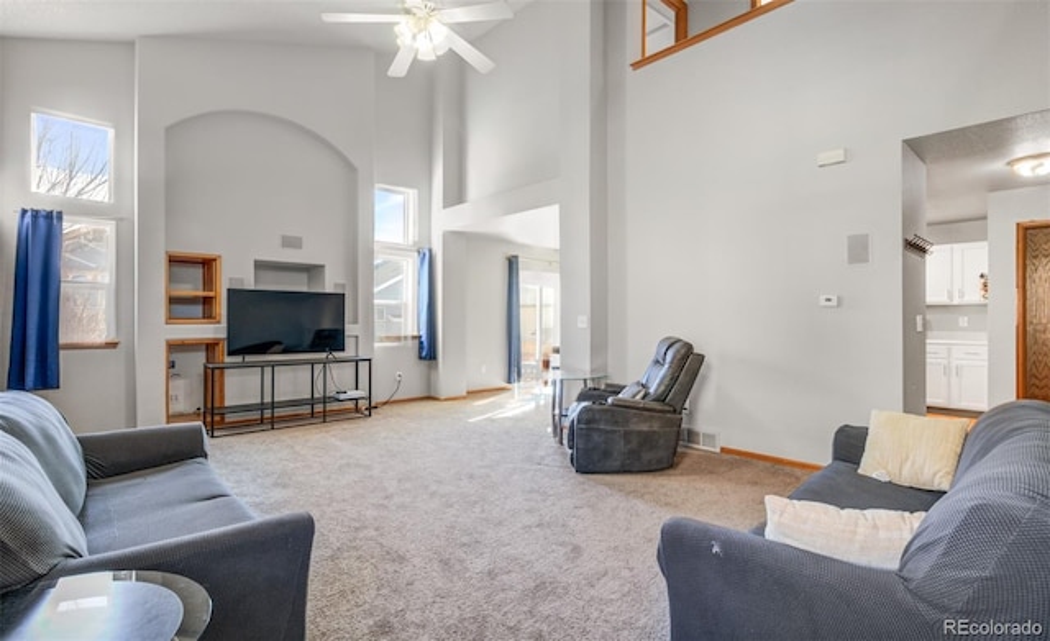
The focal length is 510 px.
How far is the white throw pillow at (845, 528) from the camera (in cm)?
127.8
